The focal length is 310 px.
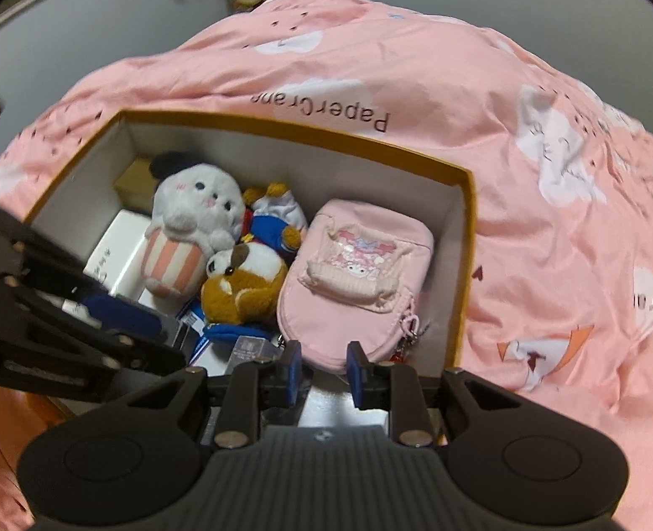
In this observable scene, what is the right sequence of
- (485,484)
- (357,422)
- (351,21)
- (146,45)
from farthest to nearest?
(146,45) > (351,21) > (357,422) > (485,484)

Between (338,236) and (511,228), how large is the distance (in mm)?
179

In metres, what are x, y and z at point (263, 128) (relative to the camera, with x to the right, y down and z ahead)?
(-0.045, -0.098, 0.206)

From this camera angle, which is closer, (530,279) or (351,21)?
(530,279)

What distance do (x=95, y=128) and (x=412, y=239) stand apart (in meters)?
0.45

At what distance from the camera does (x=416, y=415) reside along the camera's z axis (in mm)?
65

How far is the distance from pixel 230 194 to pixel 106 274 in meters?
0.13

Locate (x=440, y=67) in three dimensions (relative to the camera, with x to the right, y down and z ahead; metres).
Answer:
(0.137, -0.237, 0.304)

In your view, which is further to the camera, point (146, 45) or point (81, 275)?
point (146, 45)

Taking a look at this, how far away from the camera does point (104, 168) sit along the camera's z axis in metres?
0.23

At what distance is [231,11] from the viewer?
1.44 m

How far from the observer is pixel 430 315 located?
19.0 centimetres

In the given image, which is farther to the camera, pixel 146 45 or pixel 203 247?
pixel 146 45

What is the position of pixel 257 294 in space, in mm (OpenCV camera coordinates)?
(-44, 18, 196)

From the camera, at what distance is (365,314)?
7.71 inches

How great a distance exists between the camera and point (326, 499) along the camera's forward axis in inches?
1.46

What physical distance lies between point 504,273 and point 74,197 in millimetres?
384

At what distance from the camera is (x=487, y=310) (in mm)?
238

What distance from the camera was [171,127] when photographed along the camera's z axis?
0.22 m

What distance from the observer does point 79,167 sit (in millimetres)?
197

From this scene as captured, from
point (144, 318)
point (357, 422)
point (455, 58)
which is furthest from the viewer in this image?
point (455, 58)

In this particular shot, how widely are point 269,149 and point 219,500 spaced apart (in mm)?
222

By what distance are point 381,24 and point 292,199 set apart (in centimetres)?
38.9
